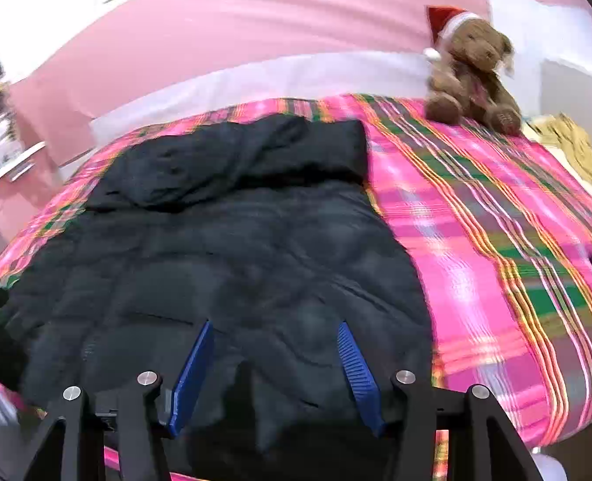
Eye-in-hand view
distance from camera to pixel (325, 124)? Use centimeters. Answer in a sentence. I'd estimate 38.7 centimeters.
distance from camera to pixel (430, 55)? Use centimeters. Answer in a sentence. I'd estimate 65.2 centimeters.
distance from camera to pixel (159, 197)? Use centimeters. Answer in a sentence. I'd estimate 32.3 centimeters.
